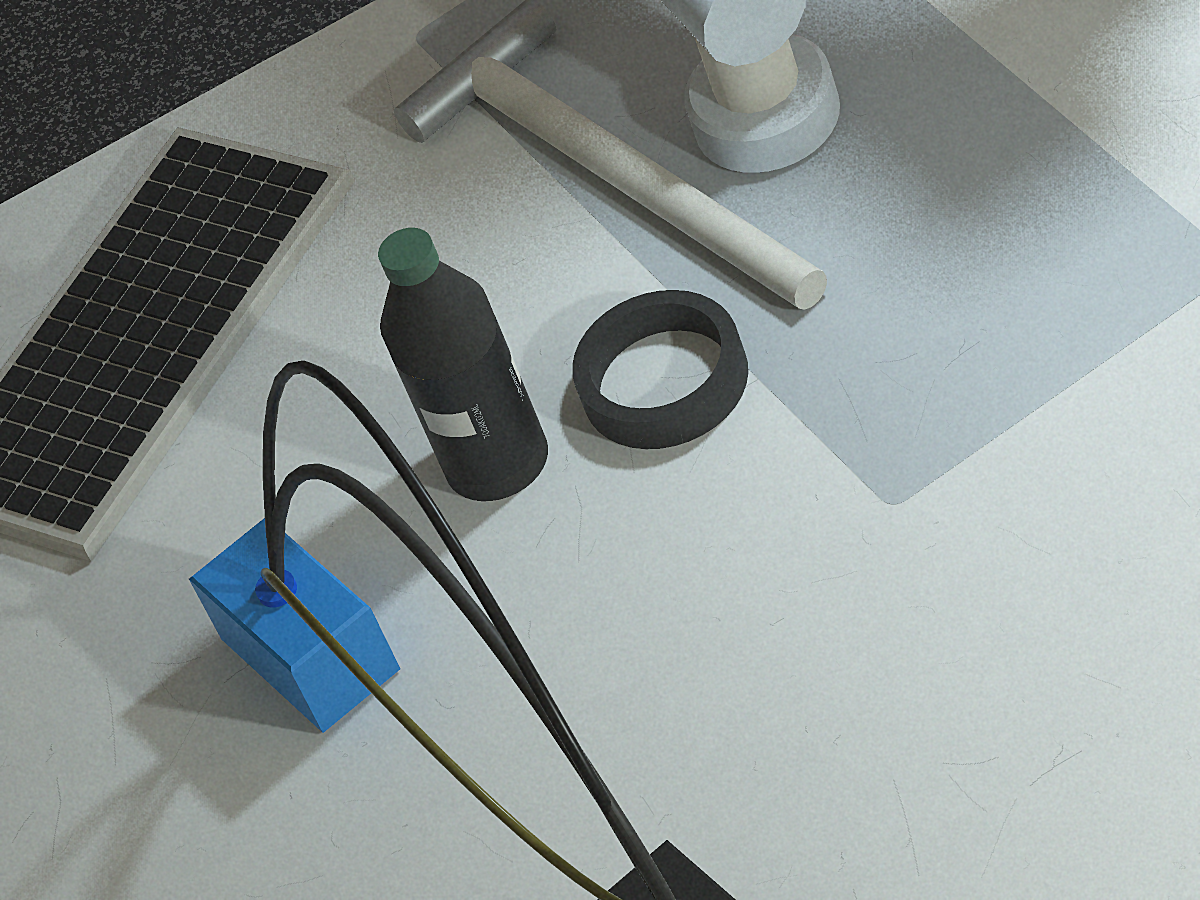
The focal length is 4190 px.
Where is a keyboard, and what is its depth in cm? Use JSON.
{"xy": [148, 330], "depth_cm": 246.8}
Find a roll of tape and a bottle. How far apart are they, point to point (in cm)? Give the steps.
Roll of tape: at (681, 412), depth ≈ 231.2 cm
Bottle: at (458, 372), depth ≈ 225.8 cm
Offset in the image plane ≈ 12.3 cm
Depth offset = 231.2 - 225.8 = 5.4 cm
Total distance = sqrt(offset in the image plane^2 + depth offset^2) = sqrt(12.3^2 + 5.4^2) = 13.4 cm
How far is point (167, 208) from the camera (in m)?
2.53
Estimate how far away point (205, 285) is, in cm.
247.9
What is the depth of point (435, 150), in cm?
252.6
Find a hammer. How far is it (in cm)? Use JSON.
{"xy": [598, 151], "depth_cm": 245.6}
